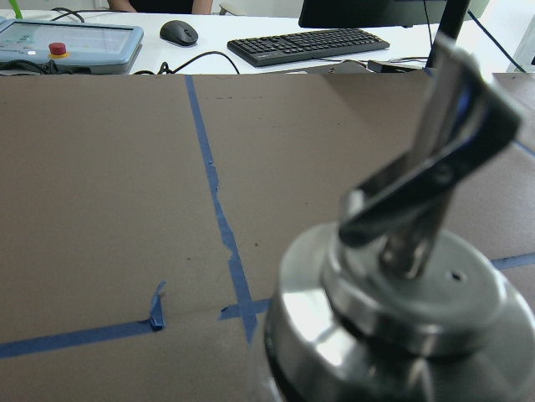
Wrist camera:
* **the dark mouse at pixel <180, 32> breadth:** 9.4 centimetres.
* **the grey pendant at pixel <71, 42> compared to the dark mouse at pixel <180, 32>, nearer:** The grey pendant.
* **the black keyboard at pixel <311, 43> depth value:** 98.6 centimetres.
